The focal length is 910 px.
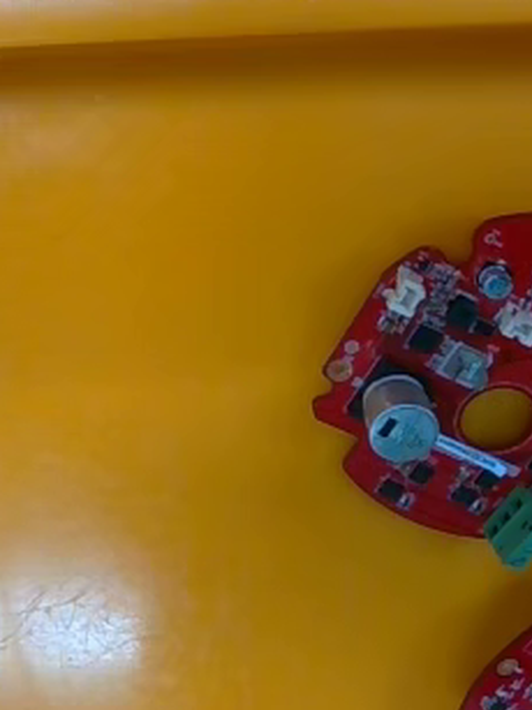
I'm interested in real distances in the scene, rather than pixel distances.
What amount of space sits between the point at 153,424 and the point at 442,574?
0.301ft

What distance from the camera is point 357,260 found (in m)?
0.220

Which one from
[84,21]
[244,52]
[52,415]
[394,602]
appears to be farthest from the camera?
[394,602]

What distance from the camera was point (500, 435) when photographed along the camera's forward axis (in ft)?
0.784

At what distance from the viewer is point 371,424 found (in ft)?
0.709

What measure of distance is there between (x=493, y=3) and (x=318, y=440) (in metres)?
0.120

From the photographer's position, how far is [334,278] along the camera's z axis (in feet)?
0.726

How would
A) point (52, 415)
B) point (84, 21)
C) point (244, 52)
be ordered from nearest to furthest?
point (84, 21) < point (244, 52) < point (52, 415)

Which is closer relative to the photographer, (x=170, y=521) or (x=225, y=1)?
(x=225, y=1)

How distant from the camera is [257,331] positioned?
0.736ft

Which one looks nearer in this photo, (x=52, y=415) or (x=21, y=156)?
(x=21, y=156)

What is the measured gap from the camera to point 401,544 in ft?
0.827

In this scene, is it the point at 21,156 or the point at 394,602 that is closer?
the point at 21,156

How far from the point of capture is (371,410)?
0.721ft

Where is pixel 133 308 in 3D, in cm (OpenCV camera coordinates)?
(-3.2, -1.1, 21.8)

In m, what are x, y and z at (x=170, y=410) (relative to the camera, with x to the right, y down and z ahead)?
(-0.024, 0.014, 0.229)

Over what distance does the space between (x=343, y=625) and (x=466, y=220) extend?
11.7cm

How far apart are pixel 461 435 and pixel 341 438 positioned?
2.9 centimetres

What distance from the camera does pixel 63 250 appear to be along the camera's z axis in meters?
0.211

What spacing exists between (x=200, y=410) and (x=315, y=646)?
8.2cm

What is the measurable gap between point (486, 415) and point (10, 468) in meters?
0.122

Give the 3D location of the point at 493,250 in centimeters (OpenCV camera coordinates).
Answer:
(5.0, -2.3, 21.5)

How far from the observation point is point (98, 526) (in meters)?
0.240
